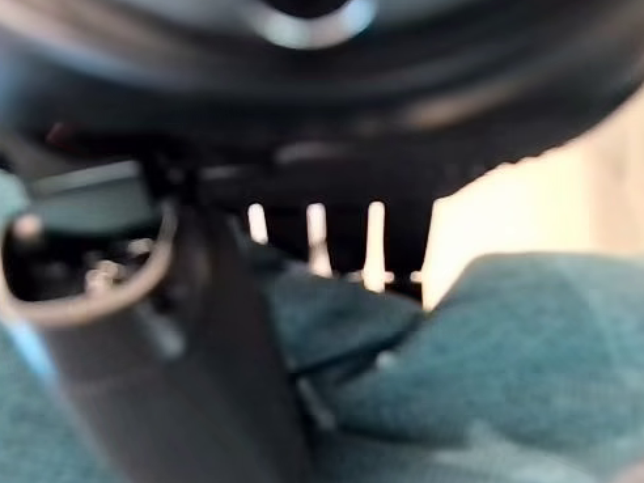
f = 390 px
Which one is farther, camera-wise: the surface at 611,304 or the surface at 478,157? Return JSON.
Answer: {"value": "surface at 611,304"}
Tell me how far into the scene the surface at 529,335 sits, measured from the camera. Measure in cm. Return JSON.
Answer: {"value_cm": 9.6}
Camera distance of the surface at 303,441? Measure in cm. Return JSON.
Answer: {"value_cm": 9.2}
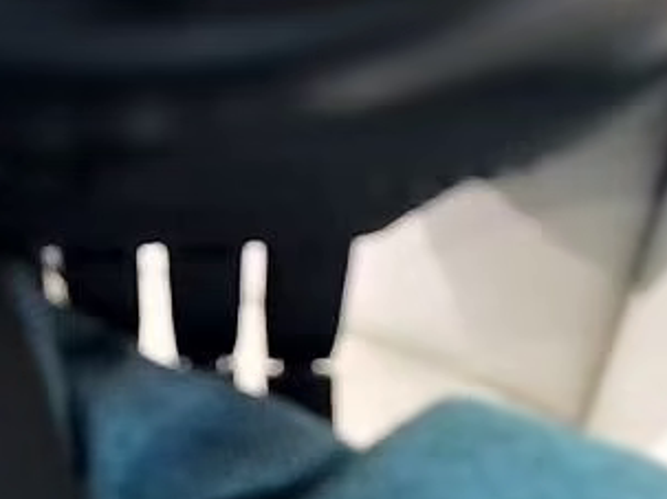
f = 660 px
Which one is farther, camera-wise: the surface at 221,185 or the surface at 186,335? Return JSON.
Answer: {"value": "surface at 186,335"}
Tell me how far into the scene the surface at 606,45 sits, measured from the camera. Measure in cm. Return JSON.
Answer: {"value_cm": 6.4}
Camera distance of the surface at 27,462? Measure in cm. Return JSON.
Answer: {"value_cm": 6.5}
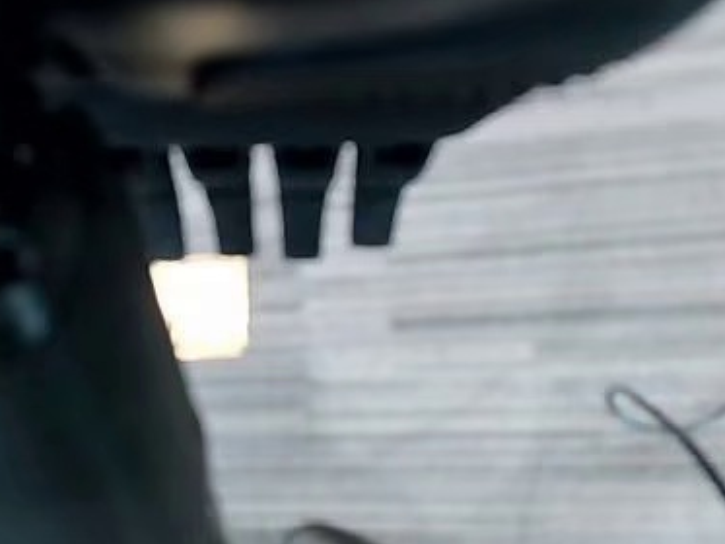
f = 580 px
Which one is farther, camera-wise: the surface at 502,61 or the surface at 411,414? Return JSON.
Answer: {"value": "surface at 411,414"}
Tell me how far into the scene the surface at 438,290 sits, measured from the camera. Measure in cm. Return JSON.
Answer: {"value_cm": 65.1}
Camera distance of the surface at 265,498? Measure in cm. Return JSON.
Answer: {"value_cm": 61.9}
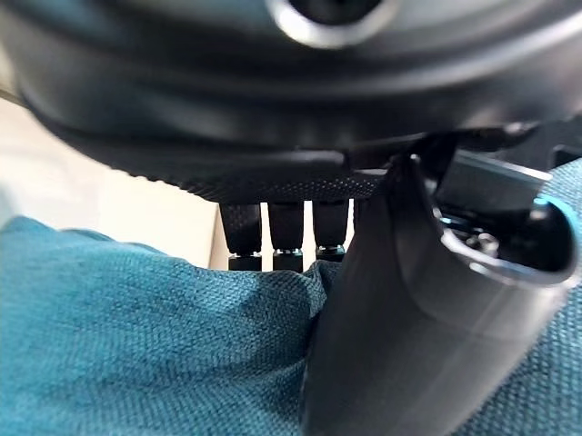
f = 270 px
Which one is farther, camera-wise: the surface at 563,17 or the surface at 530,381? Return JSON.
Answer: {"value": "surface at 530,381"}
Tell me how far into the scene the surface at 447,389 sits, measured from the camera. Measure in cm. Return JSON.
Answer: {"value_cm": 6.6}
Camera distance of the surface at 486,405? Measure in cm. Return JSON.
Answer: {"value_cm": 7.5}
